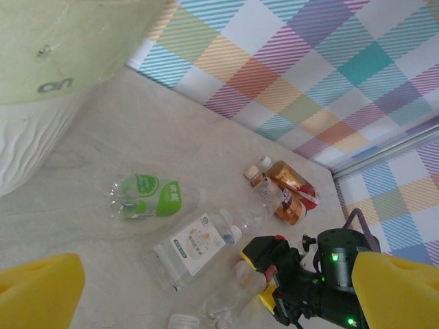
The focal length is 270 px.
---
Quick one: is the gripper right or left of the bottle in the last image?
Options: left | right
right
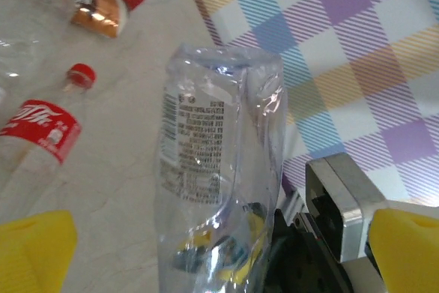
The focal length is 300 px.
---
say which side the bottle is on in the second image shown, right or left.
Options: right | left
left
